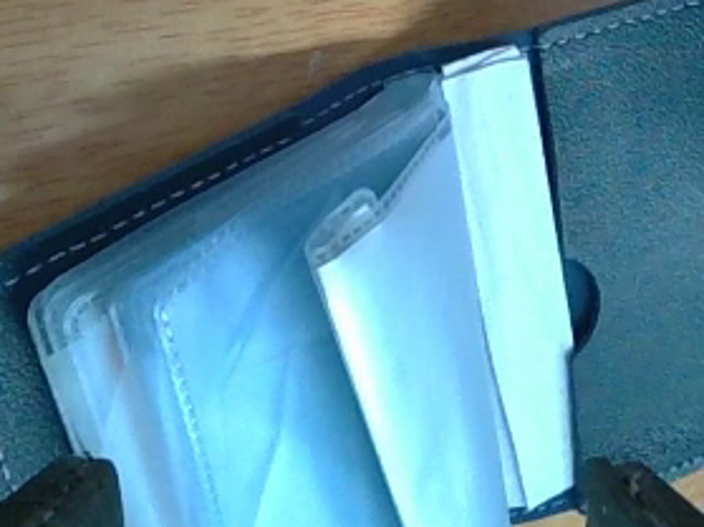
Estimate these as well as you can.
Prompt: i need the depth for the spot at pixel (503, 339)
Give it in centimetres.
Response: 16.6

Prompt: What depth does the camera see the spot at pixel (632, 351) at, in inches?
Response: 6.9

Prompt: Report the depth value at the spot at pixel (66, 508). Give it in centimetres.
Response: 8.6

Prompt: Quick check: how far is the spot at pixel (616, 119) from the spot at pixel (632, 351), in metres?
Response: 0.044

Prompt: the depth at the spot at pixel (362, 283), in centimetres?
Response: 12.6

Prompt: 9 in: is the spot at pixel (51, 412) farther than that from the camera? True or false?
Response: False

